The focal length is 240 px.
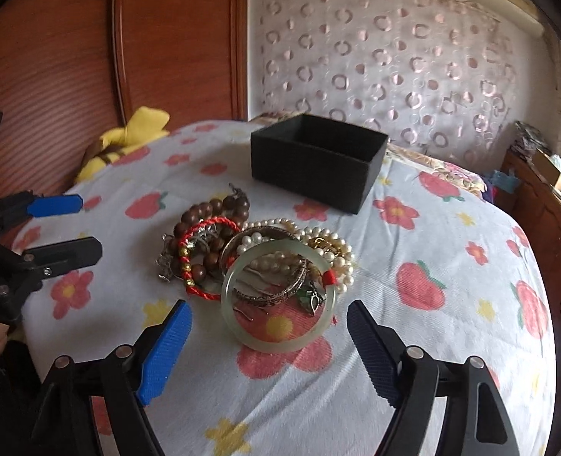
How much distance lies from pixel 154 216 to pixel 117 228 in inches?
1.69

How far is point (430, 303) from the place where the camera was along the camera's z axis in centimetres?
15.1

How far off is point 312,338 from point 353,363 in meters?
0.030

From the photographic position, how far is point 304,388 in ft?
0.356

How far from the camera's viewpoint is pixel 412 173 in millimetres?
318

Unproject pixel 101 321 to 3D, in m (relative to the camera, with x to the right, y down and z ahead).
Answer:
(-0.130, 0.066, 0.126)

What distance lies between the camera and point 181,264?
5.71 inches

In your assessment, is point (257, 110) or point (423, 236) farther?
point (257, 110)

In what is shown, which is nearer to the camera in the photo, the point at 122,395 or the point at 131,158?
the point at 122,395

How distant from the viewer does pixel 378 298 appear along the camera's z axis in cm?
15.6

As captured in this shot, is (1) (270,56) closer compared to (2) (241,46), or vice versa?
(2) (241,46)

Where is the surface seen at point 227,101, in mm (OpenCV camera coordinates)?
(-294, -725, 1197)

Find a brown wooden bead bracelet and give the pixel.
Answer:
[209,209]

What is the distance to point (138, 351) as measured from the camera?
6.5 centimetres

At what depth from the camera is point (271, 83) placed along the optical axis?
1.974 m

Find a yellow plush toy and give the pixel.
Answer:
(128,140)

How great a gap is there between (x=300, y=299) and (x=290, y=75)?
7.347ft

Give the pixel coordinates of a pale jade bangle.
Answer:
(275, 347)

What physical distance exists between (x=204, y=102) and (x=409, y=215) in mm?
1148

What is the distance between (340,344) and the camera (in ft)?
0.425
